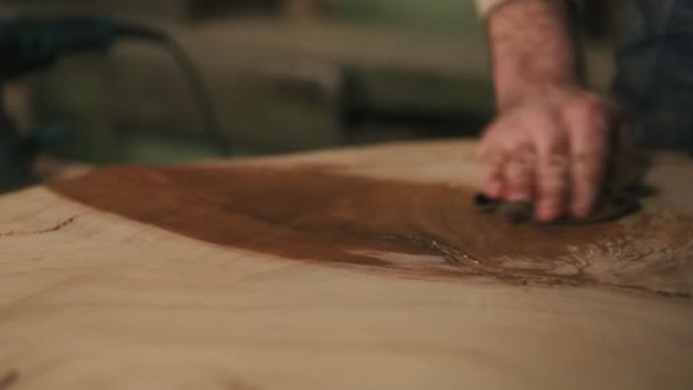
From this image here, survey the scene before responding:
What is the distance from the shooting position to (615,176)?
0.90 meters

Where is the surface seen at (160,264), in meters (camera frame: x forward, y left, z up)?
(0.67, 0.13, -0.05)

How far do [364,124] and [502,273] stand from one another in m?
1.92

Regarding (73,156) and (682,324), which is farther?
(73,156)

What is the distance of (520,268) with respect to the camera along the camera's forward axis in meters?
0.70

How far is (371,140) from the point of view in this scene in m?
2.58

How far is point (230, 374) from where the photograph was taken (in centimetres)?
51

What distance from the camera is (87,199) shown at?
81 centimetres

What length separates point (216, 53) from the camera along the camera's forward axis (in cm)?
273

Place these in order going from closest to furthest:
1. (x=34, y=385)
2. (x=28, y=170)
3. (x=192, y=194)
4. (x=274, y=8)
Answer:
(x=34, y=385) → (x=192, y=194) → (x=28, y=170) → (x=274, y=8)

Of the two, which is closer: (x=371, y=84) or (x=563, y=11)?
(x=563, y=11)

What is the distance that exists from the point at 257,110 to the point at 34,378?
6.93ft

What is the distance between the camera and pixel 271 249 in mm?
708

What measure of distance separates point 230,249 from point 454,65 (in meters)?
1.87

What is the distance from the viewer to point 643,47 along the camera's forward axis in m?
1.23

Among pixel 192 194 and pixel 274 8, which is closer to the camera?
pixel 192 194

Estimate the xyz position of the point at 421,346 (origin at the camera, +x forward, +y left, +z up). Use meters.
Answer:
(0.54, -0.04, -0.09)

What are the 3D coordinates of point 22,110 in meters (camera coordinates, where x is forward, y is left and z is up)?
(3.10, 1.07, 0.28)

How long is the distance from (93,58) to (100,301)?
94.1 inches

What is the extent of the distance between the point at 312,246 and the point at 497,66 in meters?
0.45

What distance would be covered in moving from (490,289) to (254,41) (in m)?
2.42

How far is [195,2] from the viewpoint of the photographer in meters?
3.35

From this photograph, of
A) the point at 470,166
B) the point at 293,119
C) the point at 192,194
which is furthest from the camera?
the point at 293,119
